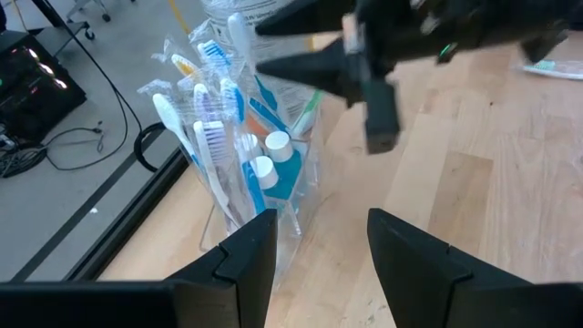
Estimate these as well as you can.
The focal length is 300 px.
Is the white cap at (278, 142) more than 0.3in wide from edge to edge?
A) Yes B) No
A) Yes
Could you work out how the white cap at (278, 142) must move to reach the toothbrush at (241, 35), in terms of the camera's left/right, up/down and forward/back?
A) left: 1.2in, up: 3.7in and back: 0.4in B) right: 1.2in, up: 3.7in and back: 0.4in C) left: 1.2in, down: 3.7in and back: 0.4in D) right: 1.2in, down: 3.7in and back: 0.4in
A) left: 1.2in, up: 3.7in and back: 0.4in
